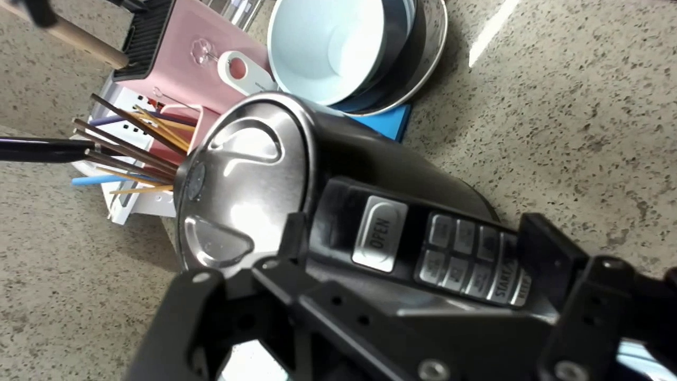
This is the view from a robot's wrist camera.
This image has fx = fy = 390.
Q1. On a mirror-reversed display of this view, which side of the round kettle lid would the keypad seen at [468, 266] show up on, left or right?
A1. left

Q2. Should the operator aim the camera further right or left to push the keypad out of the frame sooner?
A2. left

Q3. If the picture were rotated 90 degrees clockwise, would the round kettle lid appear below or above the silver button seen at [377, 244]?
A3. above

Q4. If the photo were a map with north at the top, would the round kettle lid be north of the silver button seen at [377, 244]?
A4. yes

